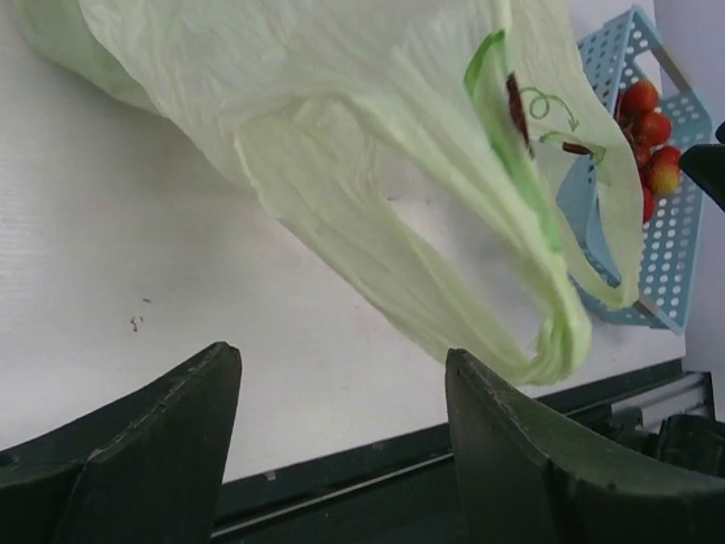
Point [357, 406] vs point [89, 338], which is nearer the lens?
Point [89, 338].
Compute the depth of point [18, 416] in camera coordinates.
29.9cm.
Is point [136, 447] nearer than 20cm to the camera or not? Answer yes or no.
Yes.
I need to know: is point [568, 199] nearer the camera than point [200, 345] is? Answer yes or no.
No.
